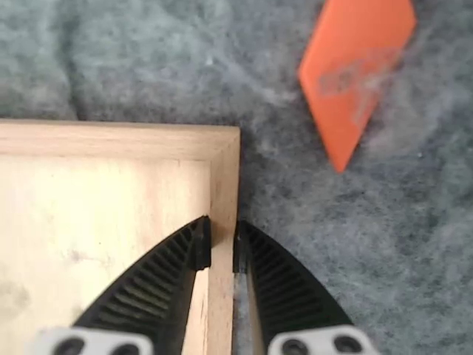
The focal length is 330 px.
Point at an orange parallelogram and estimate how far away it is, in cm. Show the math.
Pixel: (358, 63)
Edge pixels: (304, 52), (381, 89)
Apparent size = √((381 - 304)² + (89 - 52)²) = 85 px
True size ≈ 2.6 cm
Depth = focal length × true size / apparent size = 330 × 2.6 / 85 = 10.1 cm
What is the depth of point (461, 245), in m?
0.124
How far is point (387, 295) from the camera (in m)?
0.133
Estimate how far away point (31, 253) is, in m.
0.129
